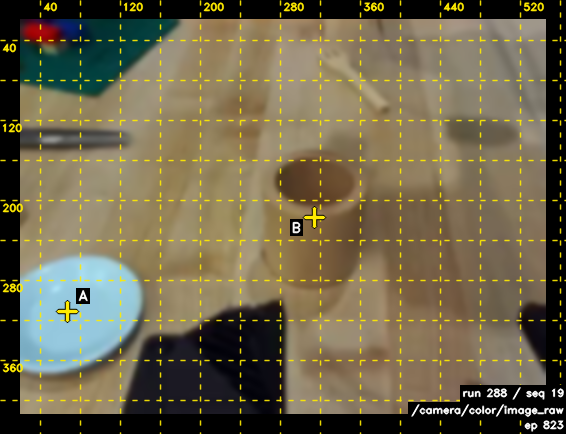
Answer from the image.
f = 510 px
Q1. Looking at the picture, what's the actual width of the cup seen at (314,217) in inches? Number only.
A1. 2.1

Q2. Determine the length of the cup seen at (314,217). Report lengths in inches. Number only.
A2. 3.1

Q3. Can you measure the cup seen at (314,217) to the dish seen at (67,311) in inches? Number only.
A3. 5.8

